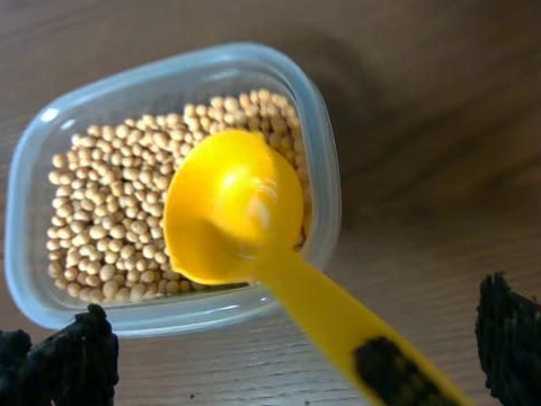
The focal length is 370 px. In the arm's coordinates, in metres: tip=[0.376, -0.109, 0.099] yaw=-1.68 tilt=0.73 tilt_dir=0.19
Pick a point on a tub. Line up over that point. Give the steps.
Tub: pixel (28, 226)
Where the gripper would land: (335, 315)
Gap right in the image ≈ -0.143 m
Gap up in the image ≈ 0.043 m
Image right, in the arm's axes = (cos(yaw), sin(yaw)) = (cos(-1.68), sin(-1.68)) = (-0.109, -0.994)
Image up, in the arm's axes = (-sin(yaw), cos(yaw)) = (0.994, -0.109)
Move = gap right × image right + gap up × image up = -0.143 × (-0.109, -0.994) + 0.043 × (0.994, -0.109) = (0.058, 0.137) m
New position = tip + move = (0.376, -0.109) + (0.058, 0.137) = (0.434, 0.028) m
Length of the move = √(0.058² + 0.137²) = 0.149 m
Lined up before moving (within 0.02 m)? 0.149 ≥ 0.02, so no
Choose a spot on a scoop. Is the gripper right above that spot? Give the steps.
Scoop: pixel (230, 209)
Where the gripper would land: (335, 315)
Gap right in the image ≈ -0.042 m
Gap up in the image ≈ 0.051 m
Image right, in the arm's axes = (cos(yaw), sin(yaw)) = (cos(-1.68), sin(-1.68)) = (-0.109, -0.994)
Image up, in the arm's axes = (-sin(yaw), cos(yaw)) = (0.994, -0.109)
Move = gap right × image right + gap up × image up = -0.042 × (-0.109, -0.994) + 0.051 × (0.994, -0.109) = (0.055, 0.036) m
New position = tip + move = (0.376, -0.109) + (0.055, 0.036) = (0.431, -0.073) m
Length of the move = √(0.055² + 0.036²) = 0.066 m
Lined up (within 0.02 m)? 0.066 ≥ 0.02, so no
